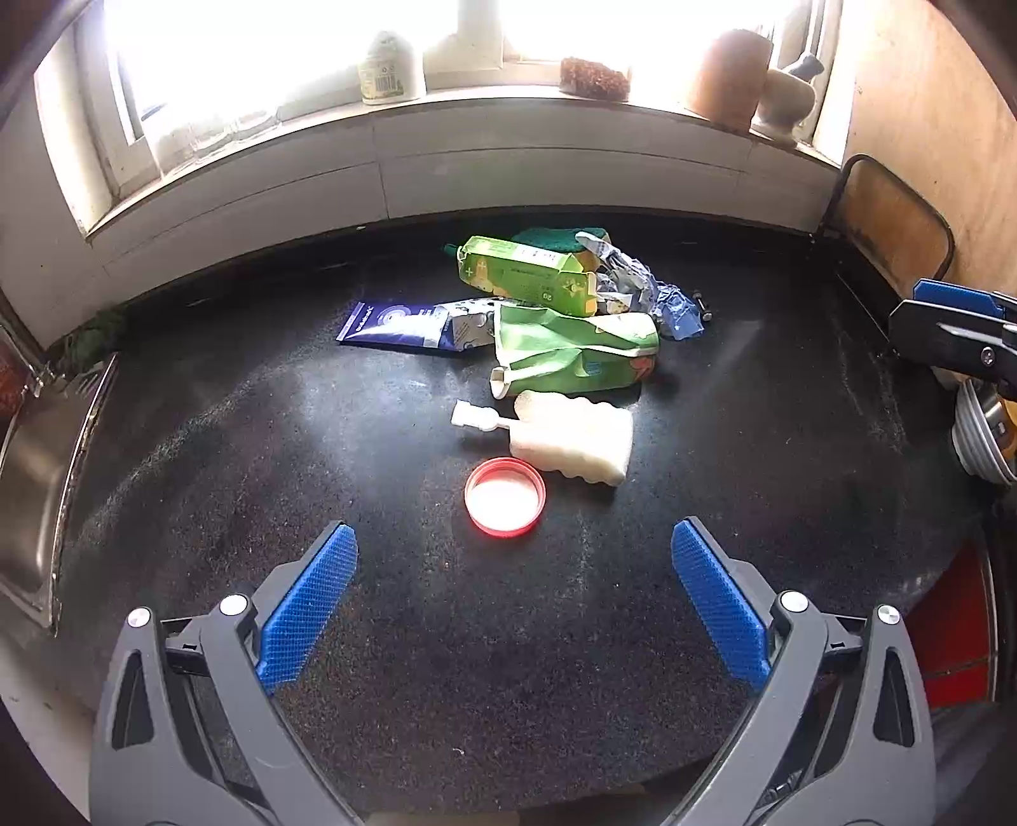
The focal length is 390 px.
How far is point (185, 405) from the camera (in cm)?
29.2
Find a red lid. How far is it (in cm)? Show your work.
Location: (505, 496)
Edges: (463, 497), (546, 497)
Span in the image = 546 − 463 = 83 px
Actual span ≈ 5.3 cm
Depth = focal length × actual span / span in the image = 390 × 5.3 / 83 = 24.9 cm
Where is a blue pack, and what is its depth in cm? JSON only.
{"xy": [414, 326], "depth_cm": 32.9}
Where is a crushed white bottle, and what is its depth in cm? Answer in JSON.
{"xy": [560, 438], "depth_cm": 24.8}
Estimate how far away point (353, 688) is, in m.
0.179
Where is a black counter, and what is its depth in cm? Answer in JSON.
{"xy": [253, 482], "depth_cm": 25.3}
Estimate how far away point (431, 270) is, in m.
0.394
